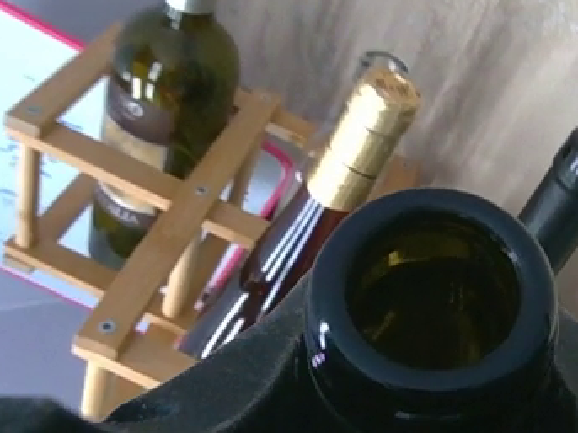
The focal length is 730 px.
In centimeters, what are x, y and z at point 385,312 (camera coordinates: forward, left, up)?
(11.2, -1.5, -1.5)

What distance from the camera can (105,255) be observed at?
1.711 ft

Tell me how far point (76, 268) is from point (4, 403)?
0.484 metres

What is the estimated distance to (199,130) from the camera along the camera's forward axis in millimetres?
457

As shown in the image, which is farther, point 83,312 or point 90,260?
point 83,312

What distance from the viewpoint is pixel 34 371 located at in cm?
101.8

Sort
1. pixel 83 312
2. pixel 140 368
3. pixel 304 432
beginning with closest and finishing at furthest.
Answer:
1. pixel 304 432
2. pixel 140 368
3. pixel 83 312

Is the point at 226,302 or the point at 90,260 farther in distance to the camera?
the point at 90,260

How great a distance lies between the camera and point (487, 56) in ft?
1.427

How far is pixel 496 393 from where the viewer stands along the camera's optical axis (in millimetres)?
89

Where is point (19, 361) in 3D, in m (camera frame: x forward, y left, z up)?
(1.020, 0.337, -0.185)

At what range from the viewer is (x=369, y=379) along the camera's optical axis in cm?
9.0

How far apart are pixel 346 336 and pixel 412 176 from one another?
420mm

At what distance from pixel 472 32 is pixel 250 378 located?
398 mm

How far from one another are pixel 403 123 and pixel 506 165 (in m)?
0.140

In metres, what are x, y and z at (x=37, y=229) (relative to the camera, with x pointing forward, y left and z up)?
(0.501, 0.155, -0.008)

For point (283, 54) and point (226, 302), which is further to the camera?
point (283, 54)

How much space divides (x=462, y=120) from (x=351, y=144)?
16.2cm

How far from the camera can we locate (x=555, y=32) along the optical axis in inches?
15.21

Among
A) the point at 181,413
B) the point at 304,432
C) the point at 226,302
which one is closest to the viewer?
the point at 181,413

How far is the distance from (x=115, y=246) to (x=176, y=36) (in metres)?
0.153

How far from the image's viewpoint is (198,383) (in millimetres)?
88

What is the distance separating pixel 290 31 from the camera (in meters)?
0.641
